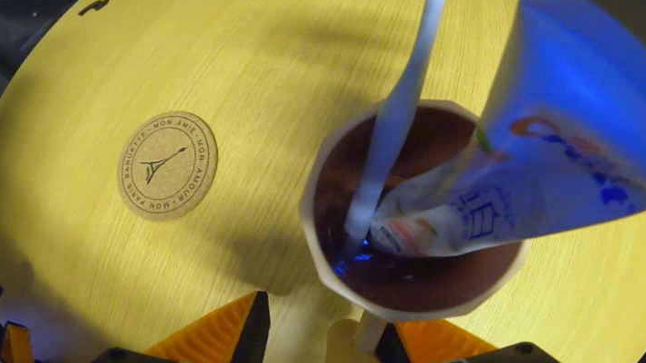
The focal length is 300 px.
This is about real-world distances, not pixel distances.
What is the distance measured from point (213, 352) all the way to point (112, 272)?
15.1 cm

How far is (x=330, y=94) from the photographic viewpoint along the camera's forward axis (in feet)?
0.656

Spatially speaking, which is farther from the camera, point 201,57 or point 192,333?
point 201,57

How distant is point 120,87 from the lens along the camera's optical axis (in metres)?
0.219

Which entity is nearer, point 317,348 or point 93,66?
point 317,348

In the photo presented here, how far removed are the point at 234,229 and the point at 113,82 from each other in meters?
0.216

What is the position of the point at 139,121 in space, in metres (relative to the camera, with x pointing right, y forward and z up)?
(-0.154, 0.206, 0.055)

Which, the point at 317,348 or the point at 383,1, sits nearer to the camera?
the point at 317,348

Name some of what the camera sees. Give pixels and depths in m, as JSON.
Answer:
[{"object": "desktop", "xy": [239, 49], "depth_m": 0.217}, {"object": "round coaster", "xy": [167, 165], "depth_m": 0.193}]

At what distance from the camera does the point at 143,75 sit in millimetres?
220

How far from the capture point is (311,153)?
188mm

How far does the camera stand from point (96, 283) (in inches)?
6.73

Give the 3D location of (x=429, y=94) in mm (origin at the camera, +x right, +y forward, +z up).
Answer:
(79, 196, 71)

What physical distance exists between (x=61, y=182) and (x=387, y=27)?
343 mm

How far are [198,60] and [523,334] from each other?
0.355 meters

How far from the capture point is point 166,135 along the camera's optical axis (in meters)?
0.200

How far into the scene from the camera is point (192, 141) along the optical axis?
19.7 cm

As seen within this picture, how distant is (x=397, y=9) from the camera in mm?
219
